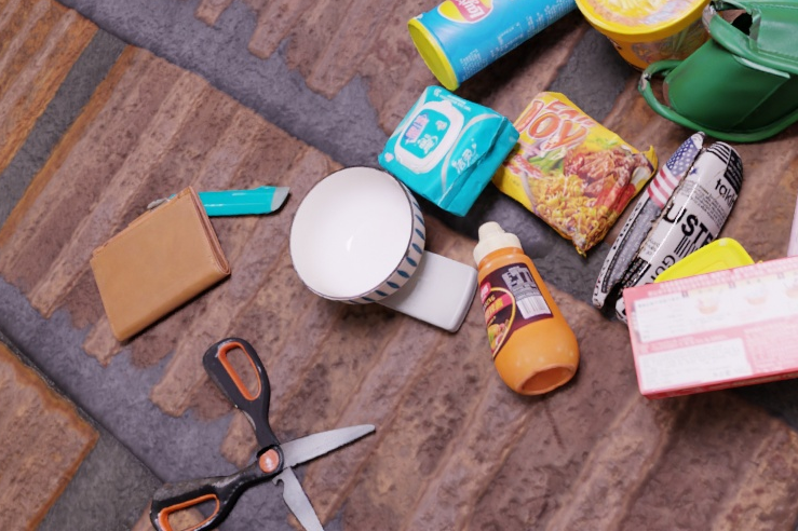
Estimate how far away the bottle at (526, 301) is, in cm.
80.5
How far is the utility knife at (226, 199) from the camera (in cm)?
98.3
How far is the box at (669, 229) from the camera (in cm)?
78.1
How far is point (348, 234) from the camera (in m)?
0.811
